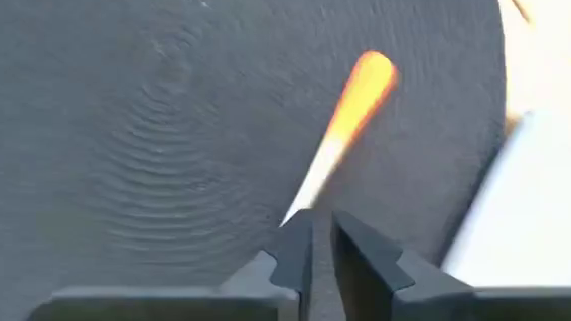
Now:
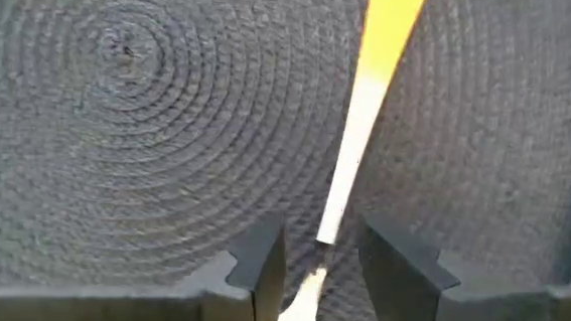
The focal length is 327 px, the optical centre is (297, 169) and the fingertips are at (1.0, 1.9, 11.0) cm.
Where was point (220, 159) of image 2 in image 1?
[219, 165]
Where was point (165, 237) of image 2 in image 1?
[163, 213]
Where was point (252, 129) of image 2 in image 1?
[247, 148]
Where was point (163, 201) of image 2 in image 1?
[169, 186]
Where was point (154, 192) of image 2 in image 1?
[163, 177]
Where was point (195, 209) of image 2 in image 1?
[193, 197]
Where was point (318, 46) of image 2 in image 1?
[307, 104]
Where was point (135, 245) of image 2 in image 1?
[137, 214]
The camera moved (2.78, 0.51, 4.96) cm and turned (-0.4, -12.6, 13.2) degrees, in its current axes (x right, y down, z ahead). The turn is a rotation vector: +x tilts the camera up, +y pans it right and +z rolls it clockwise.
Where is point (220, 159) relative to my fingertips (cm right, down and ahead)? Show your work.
Same point in image 1: (219, 165)
Lens distortion: small
Without the rotation = (219, 165) rotated by (0.4, 12.6, -13.2) degrees = (293, 172)
Parallax in x = 293 - 220 = 73 px
Pixels from centre = 293 - 297 = -4 px
Depth = (focal length * move right - pixels from centre * move ahead) / parallax = (327 * 2.78 - (-4) * 4.96) / 73 = (909.06 - (-19.84)) / 73 = 928.9 / 73 = 12.7 cm
Right of the camera = (x - centre x) * depth / focal length = (220 - 297) * 12.7 / 327 = -3.0 cm
Down from the camera = (y - centre y) * depth / focal length = (159 - 169) * 12.7 / 327 = -0.4 cm
From the fingertips = (right, down, depth) - fingertips = (-3.0, -0.4, 12.7) - (1.0, 1.9, 11.0) = (-4.0, -2.3, 1.7) cm
Between the fingers? no
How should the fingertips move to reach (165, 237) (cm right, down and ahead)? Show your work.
Same point in image 1: (163, 213)
Lens distortion: small
Without the rotation = (163, 213) rotated by (0.4, 12.6, -13.2) degrees = (253, 228)
Parallax in x = 253 - 165 = 88 px
Pixels from centre = 253 - 297 = -44 px
Depth = (focal length * move right - pixels from centre * move ahead) / parallax = (327 * 2.78 - (-44) * 4.96) / 88 = (909.06 - (-218.24)) / 88 = 1127.3 / 88 = 12.8 cm
Right of the camera = (x - centre x) * depth / focal length = (165 - 297) * 12.8 / 327 = -5.2 cm
Down from the camera = (y - centre y) * depth / focal length = (237 - 169) * 12.8 / 327 = 2.7 cm
From the fingertips = (right, down, depth) - fingertips = (-5.2, 2.7, 12.8) - (1.0, 1.9, 11.0) = (-6.2, 0.8, 1.8) cm
Between the fingers? no
